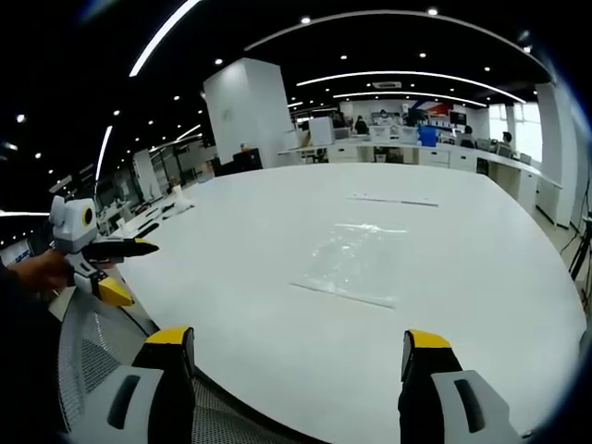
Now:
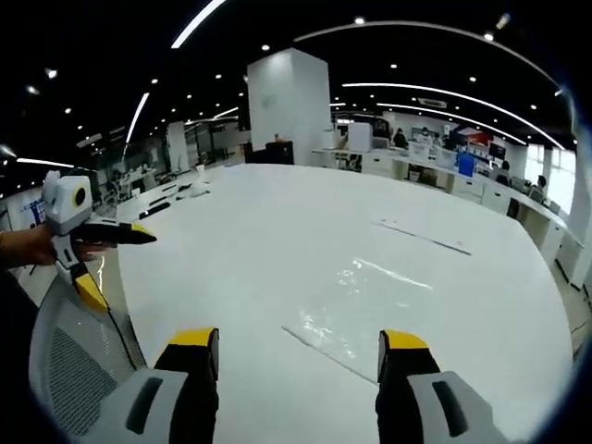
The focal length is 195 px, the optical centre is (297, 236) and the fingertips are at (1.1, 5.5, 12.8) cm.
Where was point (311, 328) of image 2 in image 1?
[315, 279]
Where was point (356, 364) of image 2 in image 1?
[365, 296]
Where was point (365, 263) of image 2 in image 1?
[347, 226]
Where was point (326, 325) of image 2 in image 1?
[327, 274]
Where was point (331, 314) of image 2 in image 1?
[329, 266]
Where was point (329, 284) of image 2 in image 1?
[321, 246]
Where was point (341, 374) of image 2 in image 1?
[353, 305]
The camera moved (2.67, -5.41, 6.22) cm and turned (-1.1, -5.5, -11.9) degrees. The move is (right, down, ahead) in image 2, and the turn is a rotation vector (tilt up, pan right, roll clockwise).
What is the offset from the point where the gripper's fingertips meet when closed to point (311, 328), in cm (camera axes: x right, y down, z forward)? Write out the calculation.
Match in image 1: (315, 279)
Lens distortion: too large to triangulate
Depth by eye ≈ 24.5 cm
Right of the camera ≈ 2.0 cm
Down from the camera ≈ 12.5 cm
From the fingertips = (right, down, depth) - fingertips = (2.0, 12.5, 24.5) - (1.1, 5.5, 12.8) = (0.9, 7.0, 11.7) cm
Between the fingers? no
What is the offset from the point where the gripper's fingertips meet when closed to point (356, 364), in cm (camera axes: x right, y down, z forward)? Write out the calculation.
Match in image 1: (365, 296)
Lens distortion: too large to triangulate
Depth by eye ≈ 19.0 cm
Right of the camera ≈ 7.2 cm
Down from the camera ≈ 15.4 cm
From the fingertips = (right, down, depth) - fingertips = (7.2, 15.4, 19.0) - (1.1, 5.5, 12.8) = (6.1, 9.9, 6.2) cm
Between the fingers? no
